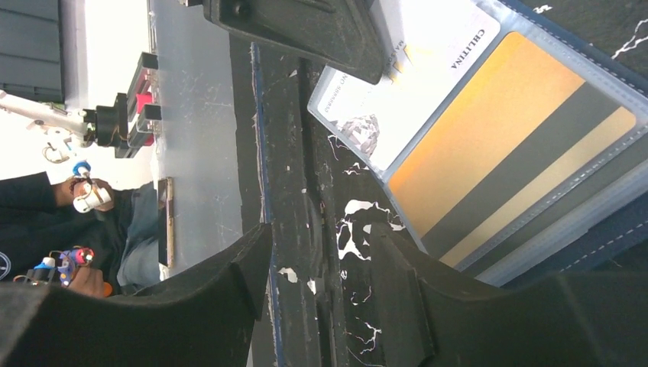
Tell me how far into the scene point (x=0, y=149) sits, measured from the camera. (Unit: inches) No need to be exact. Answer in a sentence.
From where the picture was taken, point (x=0, y=149) is about 43 inches away.

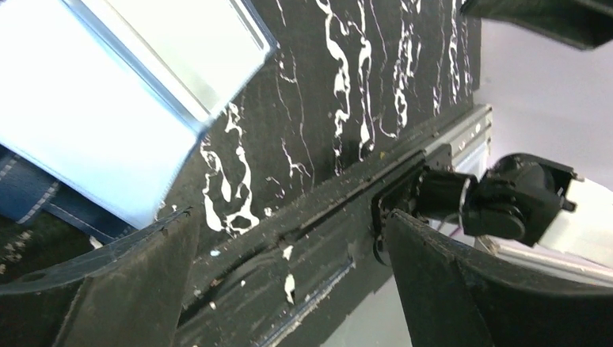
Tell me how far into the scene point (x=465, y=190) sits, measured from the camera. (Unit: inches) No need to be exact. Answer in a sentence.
From where the picture was taken, point (x=465, y=190) is about 15 inches away.

